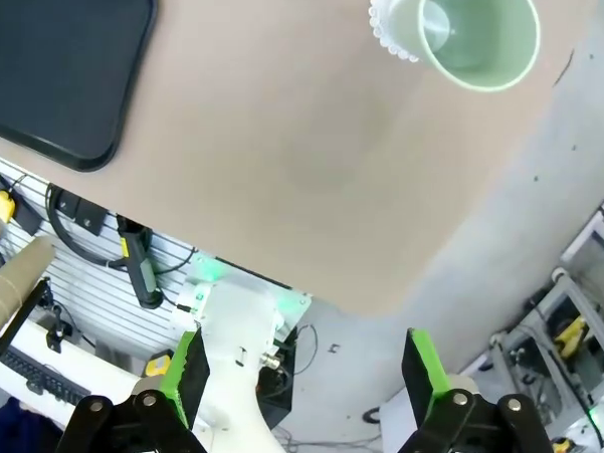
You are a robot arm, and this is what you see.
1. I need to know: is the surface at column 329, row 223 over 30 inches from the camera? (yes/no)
no
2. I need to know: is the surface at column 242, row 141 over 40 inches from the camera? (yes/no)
no
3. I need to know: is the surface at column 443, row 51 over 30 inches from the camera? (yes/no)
no
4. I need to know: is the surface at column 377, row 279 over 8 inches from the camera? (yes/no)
yes
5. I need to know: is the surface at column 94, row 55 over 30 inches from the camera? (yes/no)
no
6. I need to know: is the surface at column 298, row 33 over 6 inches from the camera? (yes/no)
yes
